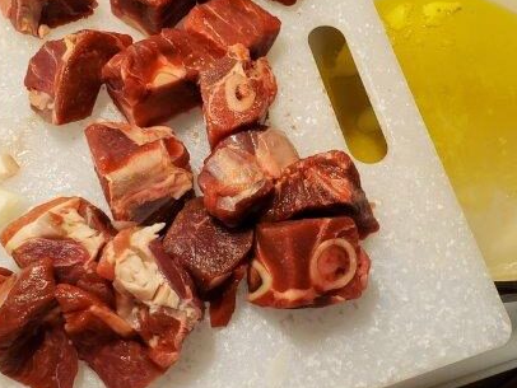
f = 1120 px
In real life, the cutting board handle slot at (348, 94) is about three inches long.
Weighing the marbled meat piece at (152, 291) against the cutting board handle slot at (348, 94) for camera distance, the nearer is the marbled meat piece.
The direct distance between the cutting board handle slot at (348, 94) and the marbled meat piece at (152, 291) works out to eight inches.
